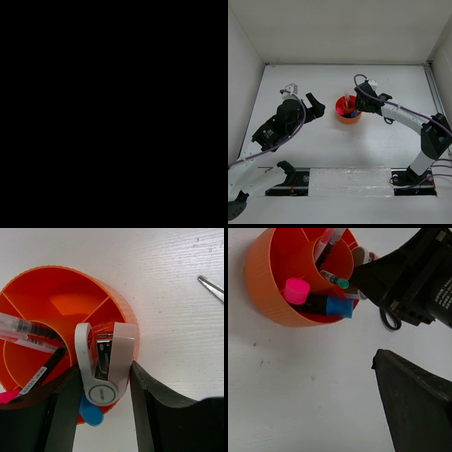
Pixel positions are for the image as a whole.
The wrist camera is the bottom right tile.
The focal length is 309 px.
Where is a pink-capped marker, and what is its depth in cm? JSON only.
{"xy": [296, 292], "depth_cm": 31.8}
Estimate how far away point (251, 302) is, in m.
0.428
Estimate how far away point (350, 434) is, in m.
0.499
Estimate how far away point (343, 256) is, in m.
0.375
